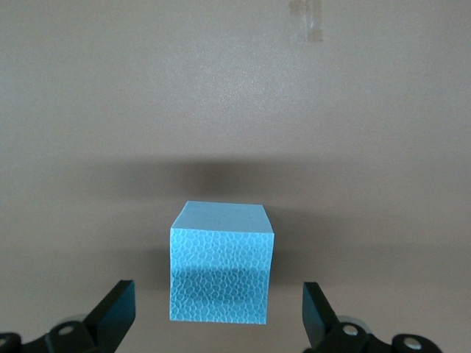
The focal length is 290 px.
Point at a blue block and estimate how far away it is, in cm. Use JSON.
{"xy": [221, 242], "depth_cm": 16.2}
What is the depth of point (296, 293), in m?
0.25
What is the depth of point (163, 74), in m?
0.21
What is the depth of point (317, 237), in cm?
24.0
